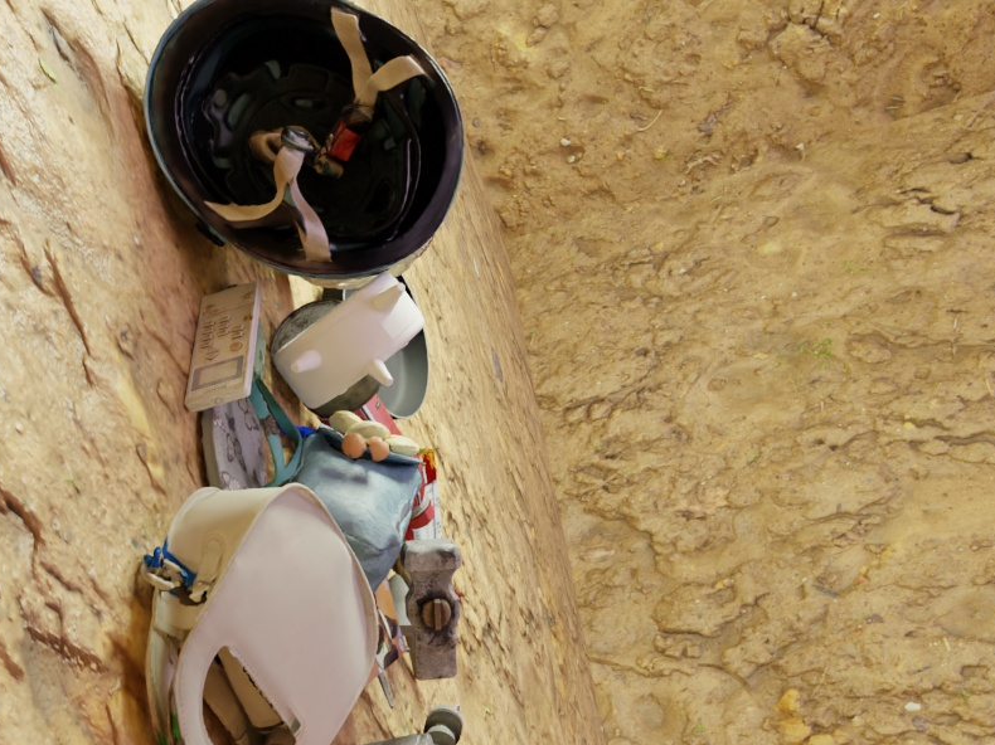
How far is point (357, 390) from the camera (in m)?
1.07
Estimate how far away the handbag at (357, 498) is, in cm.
100.4
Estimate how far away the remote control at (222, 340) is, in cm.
90.2
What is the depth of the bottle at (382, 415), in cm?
119.1
